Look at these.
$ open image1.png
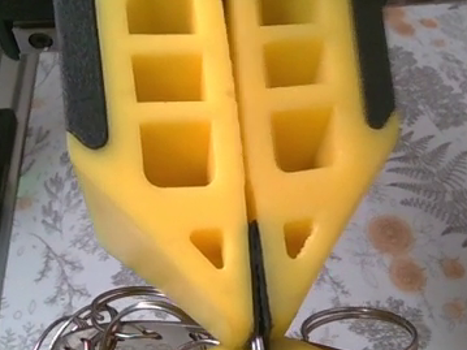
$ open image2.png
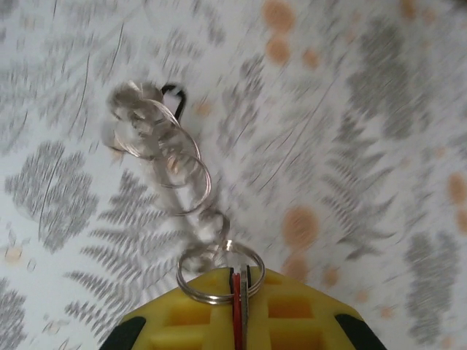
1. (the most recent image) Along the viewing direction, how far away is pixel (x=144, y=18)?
Roughly 24.2 cm.
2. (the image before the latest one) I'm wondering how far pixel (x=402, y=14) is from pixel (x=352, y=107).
About 65.4 cm.
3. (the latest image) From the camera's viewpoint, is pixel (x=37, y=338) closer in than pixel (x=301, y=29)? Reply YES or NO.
YES.
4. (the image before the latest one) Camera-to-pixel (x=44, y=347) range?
It's 37.1 cm away.
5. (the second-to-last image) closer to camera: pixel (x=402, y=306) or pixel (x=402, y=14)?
Pixel (x=402, y=306) is the nearer one.
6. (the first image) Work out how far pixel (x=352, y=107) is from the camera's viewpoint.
Somewhere near 8.2 cm.
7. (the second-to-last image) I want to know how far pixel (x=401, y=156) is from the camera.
Roughly 49.5 cm from the viewpoint.
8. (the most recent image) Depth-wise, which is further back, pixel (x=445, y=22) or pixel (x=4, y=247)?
Pixel (x=445, y=22), I'd say.
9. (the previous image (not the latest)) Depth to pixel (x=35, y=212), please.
It's roughly 45.6 cm from the lens.
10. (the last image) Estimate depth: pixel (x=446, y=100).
Somewhere near 37.4 cm.
